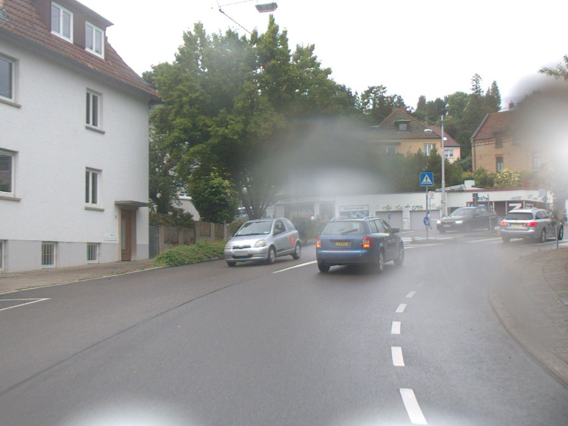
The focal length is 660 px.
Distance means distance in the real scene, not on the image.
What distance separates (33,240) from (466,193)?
44304mm

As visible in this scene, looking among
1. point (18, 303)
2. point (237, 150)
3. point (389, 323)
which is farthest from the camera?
point (237, 150)

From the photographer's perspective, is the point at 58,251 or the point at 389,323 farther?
the point at 58,251

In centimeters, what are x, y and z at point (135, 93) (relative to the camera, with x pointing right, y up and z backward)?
(-659, 507, -2908)

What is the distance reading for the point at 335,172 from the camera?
67132 millimetres

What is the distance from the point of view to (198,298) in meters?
12.3

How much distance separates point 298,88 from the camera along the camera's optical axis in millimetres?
29994

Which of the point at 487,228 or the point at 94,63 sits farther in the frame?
the point at 487,228

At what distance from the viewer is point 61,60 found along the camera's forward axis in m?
24.1

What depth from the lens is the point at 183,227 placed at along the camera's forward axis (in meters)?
34.6

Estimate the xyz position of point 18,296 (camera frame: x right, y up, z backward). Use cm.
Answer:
(-597, -178, -1463)

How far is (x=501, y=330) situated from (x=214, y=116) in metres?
23.4

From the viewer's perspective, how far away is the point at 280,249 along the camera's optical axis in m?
22.6

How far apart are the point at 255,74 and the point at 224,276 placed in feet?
46.8

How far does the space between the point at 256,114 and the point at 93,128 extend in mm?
7052

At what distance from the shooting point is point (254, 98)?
32.5 metres

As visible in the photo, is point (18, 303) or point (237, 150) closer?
point (18, 303)

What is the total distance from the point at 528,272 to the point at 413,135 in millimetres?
64598

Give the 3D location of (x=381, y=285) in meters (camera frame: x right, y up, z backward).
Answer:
(2.14, -1.51, -14.58)

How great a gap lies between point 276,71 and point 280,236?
11.0 m

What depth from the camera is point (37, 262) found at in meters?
22.5

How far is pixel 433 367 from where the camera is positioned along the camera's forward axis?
6970 mm

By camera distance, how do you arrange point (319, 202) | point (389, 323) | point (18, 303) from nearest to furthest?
1. point (389, 323)
2. point (18, 303)
3. point (319, 202)
